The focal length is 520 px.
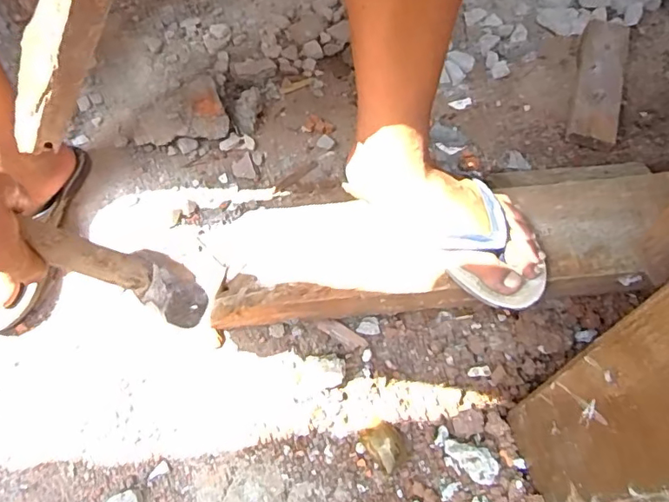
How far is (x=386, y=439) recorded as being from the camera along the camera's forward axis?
499 millimetres

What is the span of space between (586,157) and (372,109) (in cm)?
38.4

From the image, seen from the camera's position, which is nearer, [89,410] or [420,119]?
[420,119]

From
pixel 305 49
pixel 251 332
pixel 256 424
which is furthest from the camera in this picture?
pixel 305 49

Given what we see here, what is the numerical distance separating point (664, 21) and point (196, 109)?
75.6 centimetres

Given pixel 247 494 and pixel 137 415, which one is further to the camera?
pixel 137 415

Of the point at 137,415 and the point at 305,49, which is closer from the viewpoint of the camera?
the point at 137,415

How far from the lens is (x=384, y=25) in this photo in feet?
1.34

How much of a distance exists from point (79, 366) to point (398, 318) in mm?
375

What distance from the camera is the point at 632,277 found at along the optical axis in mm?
559

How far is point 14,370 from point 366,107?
0.50 m

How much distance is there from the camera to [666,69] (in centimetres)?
79.3

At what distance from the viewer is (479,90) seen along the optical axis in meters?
0.78

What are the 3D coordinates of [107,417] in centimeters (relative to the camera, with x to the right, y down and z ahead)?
(-24.5, 18.0, 55.9)

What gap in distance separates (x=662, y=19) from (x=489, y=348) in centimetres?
65.5

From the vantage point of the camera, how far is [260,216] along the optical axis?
0.66 m

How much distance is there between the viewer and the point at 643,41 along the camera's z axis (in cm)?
81.7

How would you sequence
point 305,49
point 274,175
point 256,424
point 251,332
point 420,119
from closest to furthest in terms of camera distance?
1. point 420,119
2. point 256,424
3. point 251,332
4. point 274,175
5. point 305,49

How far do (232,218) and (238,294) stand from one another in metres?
0.15

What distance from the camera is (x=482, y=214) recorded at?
0.53 meters

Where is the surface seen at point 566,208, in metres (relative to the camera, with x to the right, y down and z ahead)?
(0.264, -0.048, 0.590)

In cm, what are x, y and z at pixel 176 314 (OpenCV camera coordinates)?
(-13.3, 5.4, 43.5)

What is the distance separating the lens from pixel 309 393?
55.7 centimetres
